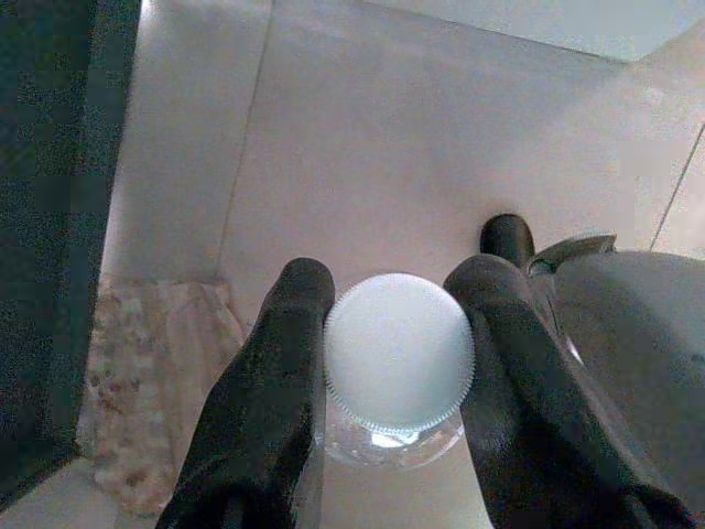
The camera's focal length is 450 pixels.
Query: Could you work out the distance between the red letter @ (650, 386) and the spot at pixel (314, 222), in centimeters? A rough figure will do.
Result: I don't see the red letter anywhere in the frame.
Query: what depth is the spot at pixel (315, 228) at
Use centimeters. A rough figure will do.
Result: 64 centimetres
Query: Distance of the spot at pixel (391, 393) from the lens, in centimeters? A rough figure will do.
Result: 8 centimetres
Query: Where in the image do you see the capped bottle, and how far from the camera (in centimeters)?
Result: (398, 353), 8 centimetres
